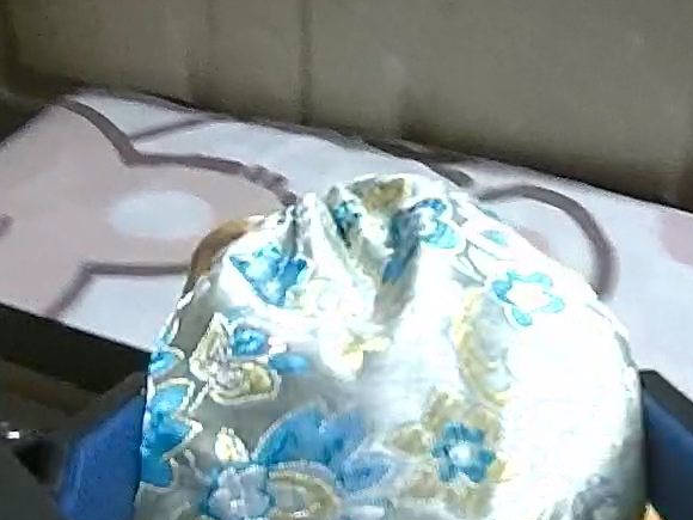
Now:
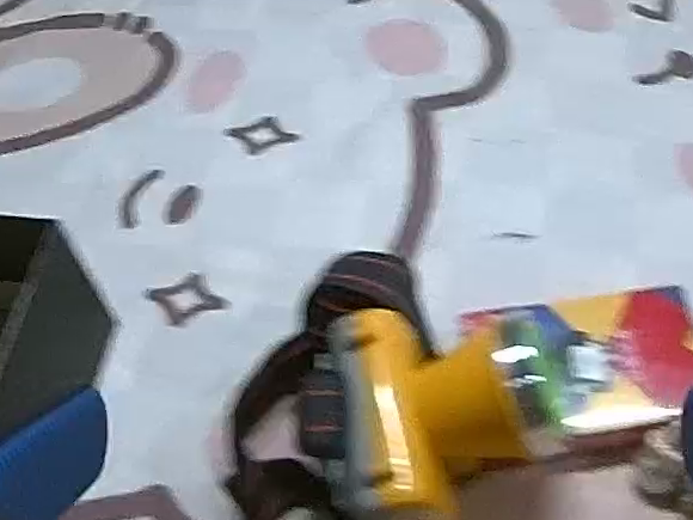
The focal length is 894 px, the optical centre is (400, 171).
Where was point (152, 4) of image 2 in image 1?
[288, 163]
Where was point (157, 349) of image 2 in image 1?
hidden
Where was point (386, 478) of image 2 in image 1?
out of view
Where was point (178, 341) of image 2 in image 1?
hidden
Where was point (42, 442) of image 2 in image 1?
on the gripper
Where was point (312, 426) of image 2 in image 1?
out of view
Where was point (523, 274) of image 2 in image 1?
hidden
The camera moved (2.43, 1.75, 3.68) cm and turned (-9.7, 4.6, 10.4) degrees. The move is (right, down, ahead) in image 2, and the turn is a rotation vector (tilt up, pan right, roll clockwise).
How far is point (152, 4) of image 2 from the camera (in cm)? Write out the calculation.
In image 1: (288, 163)
Lens distortion: too large to triangulate
Estimated depth: about 51.6 cm
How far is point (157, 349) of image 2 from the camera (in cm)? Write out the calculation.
In image 1: hidden, so can't triangulate
Estimated depth: about 35.8 cm
